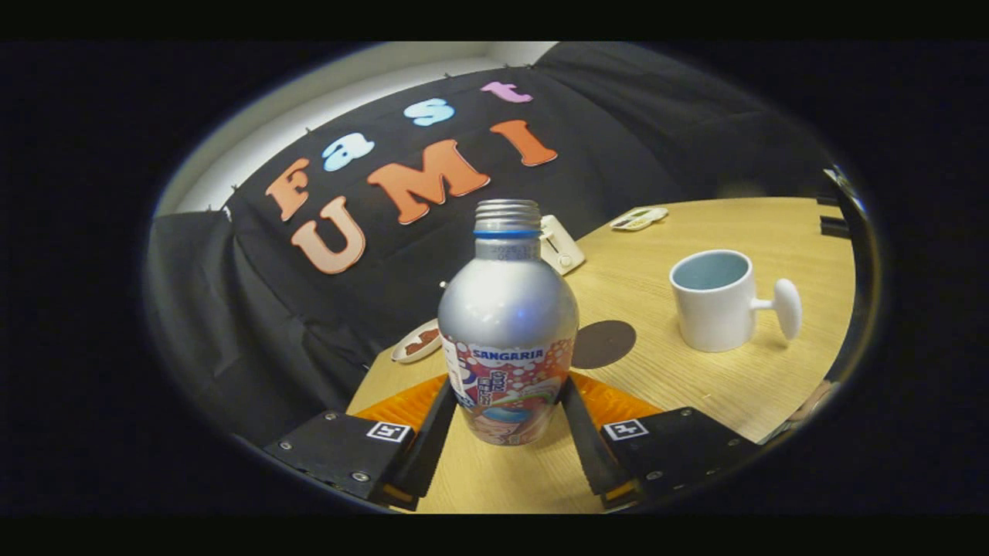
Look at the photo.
the silver aluminium bottle width estimate ... 2.3 inches
nearer to lens (the small white dish / the silver aluminium bottle) ... the silver aluminium bottle
the dark round coaster located at (603, 344) → the small white dish located at (413, 338) length ... 21.2 inches
est. distance the wooden table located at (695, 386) to the white cup located at (711, 303) ... 3.0 inches
